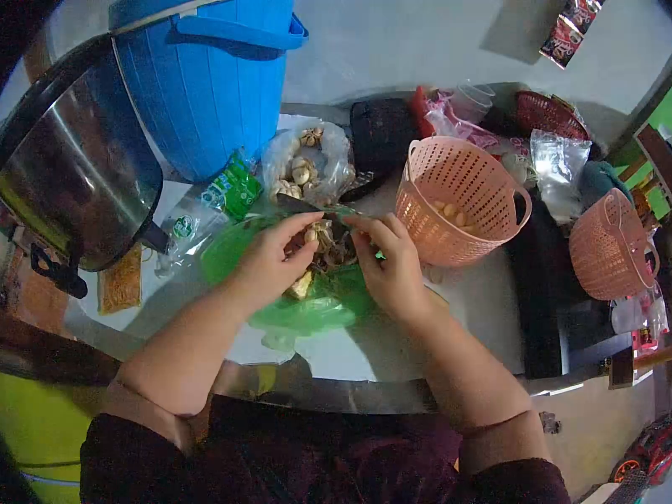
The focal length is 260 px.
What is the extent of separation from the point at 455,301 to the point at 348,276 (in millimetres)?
175

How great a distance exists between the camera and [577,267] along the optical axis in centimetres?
28.2

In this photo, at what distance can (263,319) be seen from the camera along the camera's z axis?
1.020ft

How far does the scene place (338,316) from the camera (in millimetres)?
311

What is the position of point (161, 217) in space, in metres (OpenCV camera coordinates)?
(-0.303, -0.063, 0.369)

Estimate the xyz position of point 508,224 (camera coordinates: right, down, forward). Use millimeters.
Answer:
(253, -44, 319)

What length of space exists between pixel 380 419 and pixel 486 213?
0.358m

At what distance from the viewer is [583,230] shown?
0.874 ft

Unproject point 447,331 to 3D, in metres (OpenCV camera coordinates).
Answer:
(0.126, 0.090, 0.265)

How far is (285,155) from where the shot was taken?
1.301 ft

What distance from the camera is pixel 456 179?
0.404 meters

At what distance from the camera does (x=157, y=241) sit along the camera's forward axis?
1.088ft

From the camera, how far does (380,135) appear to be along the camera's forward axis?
0.451 meters

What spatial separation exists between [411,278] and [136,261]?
1.313ft

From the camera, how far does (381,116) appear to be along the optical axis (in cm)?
45.7

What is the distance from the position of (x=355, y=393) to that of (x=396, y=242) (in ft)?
0.645

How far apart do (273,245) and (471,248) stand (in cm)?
23.2
